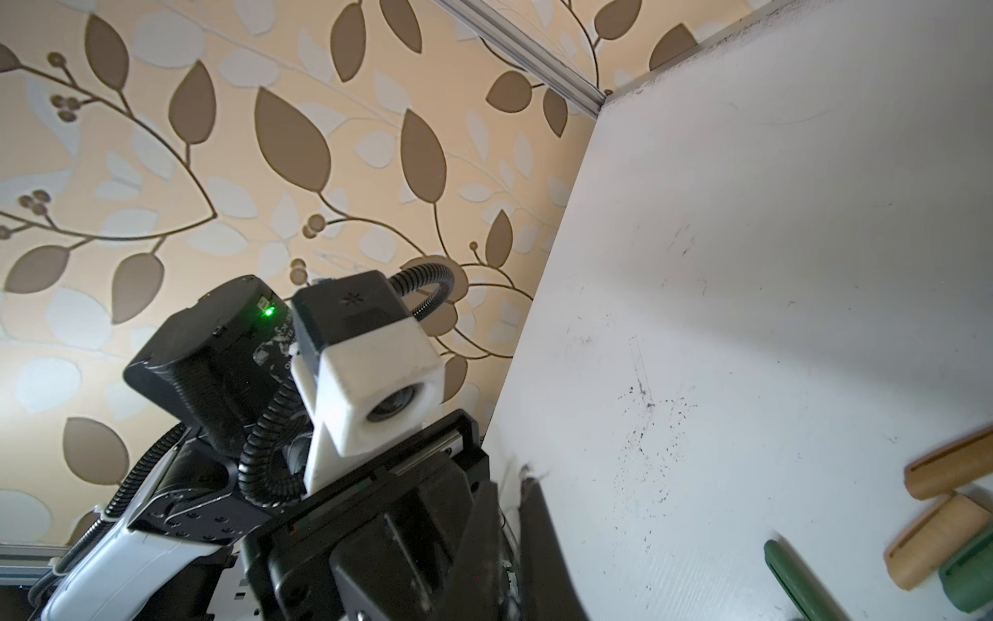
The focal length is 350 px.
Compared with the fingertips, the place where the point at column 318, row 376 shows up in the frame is higher.
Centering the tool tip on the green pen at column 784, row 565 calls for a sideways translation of 19 centimetres right.
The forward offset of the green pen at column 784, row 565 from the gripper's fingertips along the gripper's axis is 7 centimetres.
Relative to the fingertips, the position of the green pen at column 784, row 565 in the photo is lower.
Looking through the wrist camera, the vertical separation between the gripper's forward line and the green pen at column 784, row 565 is 17 centimetres down.
